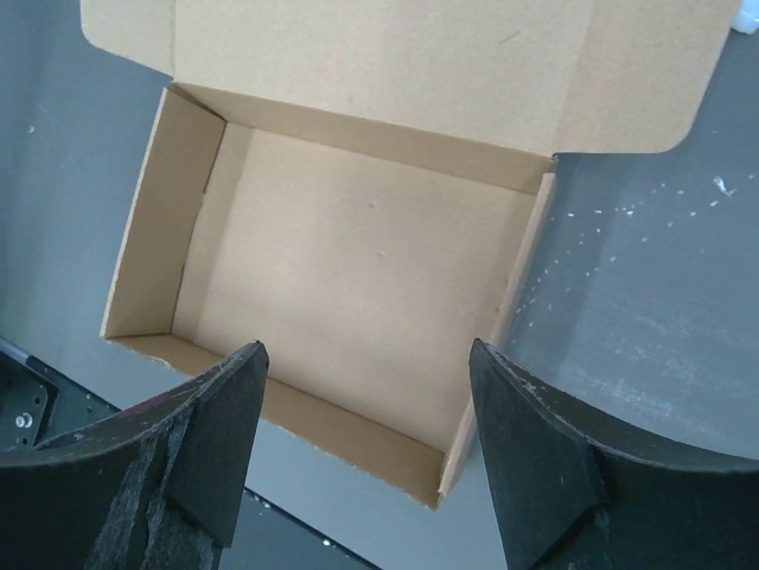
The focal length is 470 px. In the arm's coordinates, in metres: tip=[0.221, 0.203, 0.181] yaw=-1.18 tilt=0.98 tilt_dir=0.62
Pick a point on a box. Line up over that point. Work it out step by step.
Box: pixel (344, 192)
Where the gripper would land: (452, 336)
Gap right in the picture ~ -0.076 m
Gap up in the picture ~ 0.103 m
Picture right, in the arm's axes = (cos(yaw), sin(yaw)) = (cos(-1.18), sin(-1.18)) = (0.381, -0.925)
Picture up, in the arm's axes = (-sin(yaw), cos(yaw)) = (0.925, 0.381)
Move = gap right * picture right + gap up * picture up = -0.076 * (0.381, -0.925) + 0.103 * (0.925, 0.381) = (0.066, 0.110) m
Target = tip + move = (0.221, 0.203) + (0.066, 0.110) = (0.287, 0.313) m
Length of the move = sqrt(0.066**2 + 0.110**2) = 0.128 m
Lined up before the move (within 0.02 m)? 0.128 >= 0.02, so no
